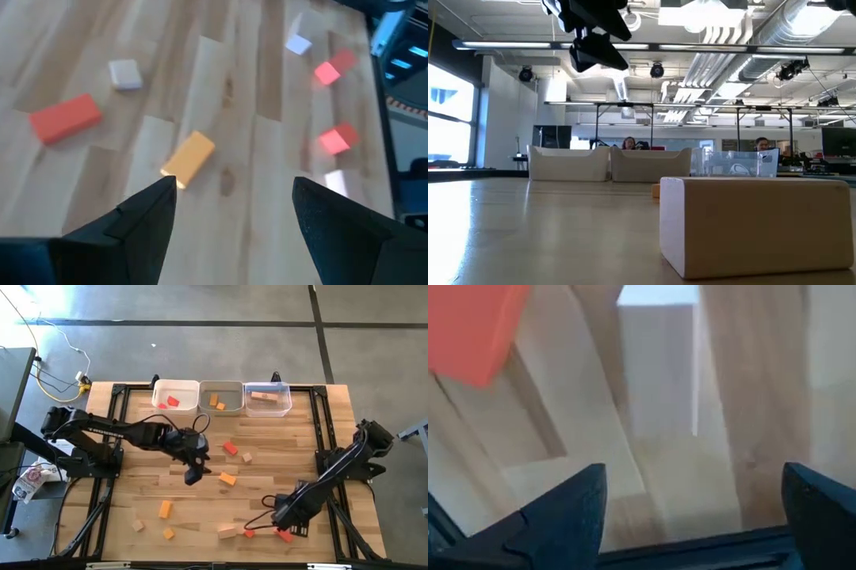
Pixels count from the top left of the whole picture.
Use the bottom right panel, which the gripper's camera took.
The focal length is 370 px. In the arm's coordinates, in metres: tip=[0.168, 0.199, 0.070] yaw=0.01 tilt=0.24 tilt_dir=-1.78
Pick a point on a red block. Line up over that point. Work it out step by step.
Red block: at (472, 294)
Spot straight below the gripper: (694, 359)
Gap right in the image ≈ -0.078 m
Gap up in the image ≈ 0.041 m
Image right, in the arm's axes = (cos(yaw), sin(yaw)) = (cos(0.01), sin(0.01)) = (1.000, 0.010)
Image up, in the arm's axes = (-sin(yaw), cos(yaw)) = (-0.010, 1.000)
Move = gap right × image right + gap up × image up = -0.078 × (1.000, 0.010) + 0.041 × (-0.010, 1.000) = (-0.078, 0.040) m
Goal = tip + move = (0.168, 0.199) + (-0.078, 0.040) = (0.090, 0.239) m
Distance to move = √((-0.078)² + 0.040²) = 0.088 m
Already lined up (within 0.02 m)? 0.088 ≥ 0.02, so no
